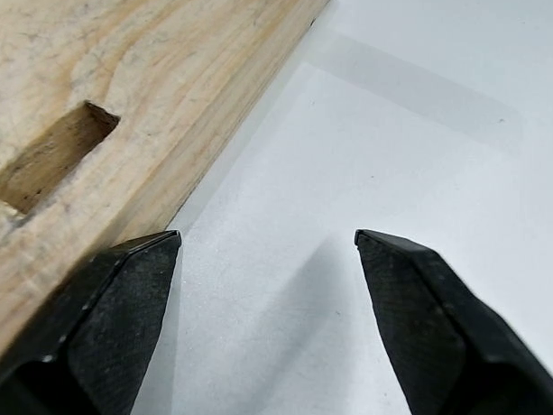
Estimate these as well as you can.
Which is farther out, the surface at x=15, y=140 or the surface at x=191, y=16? The surface at x=191, y=16 is further.
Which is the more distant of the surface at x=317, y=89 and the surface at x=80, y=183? The surface at x=317, y=89 is deeper.
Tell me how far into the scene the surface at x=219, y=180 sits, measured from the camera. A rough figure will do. It's 0.12 m away.
